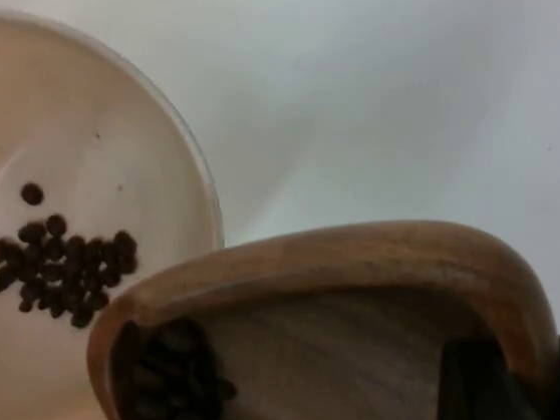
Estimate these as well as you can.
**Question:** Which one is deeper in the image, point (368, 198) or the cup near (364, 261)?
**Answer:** point (368, 198)

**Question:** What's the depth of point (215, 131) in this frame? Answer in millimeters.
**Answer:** 330 mm

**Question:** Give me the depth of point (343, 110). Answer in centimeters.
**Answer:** 32.4 cm

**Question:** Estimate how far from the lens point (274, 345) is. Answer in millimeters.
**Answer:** 132 mm

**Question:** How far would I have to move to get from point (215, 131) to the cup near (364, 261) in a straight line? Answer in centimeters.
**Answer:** 23.2 cm

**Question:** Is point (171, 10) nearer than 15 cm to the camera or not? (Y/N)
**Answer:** N

